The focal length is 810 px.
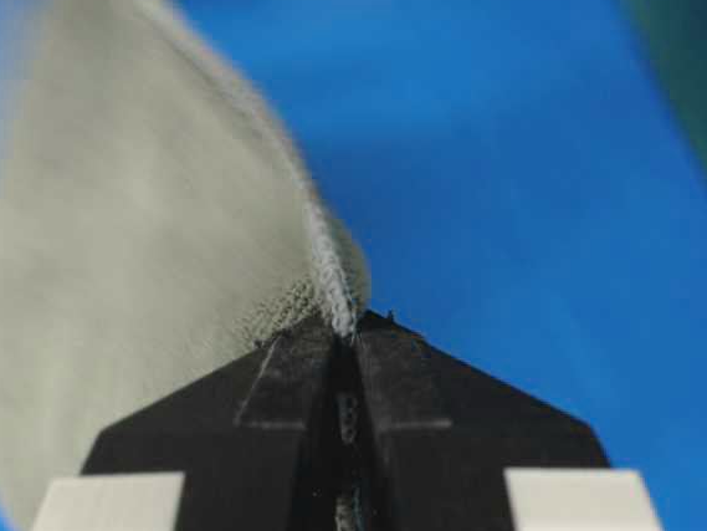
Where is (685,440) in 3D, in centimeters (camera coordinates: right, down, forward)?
(21.4, 11.3, 51.8)

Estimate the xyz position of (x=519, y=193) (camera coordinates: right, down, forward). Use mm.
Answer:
(124, -54, 606)

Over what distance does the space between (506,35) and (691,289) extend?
0.247m

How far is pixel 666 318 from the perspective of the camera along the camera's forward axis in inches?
21.89

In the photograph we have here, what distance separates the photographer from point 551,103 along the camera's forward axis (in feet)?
2.061

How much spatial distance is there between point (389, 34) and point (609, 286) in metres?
0.264

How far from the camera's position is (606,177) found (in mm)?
604

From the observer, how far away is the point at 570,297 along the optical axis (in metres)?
0.572

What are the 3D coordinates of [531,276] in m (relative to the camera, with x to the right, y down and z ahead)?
(0.128, 0.008, 0.582)

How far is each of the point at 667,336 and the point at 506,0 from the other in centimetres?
30.1

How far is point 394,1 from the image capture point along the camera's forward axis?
0.668 metres

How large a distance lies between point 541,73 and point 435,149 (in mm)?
107

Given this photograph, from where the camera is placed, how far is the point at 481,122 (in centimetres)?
61.6

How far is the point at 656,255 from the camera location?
0.577 meters

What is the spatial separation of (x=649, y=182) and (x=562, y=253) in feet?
0.274

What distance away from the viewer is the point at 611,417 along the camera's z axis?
1.735 feet

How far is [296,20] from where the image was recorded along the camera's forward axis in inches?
26.28

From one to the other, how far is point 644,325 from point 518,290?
88 mm
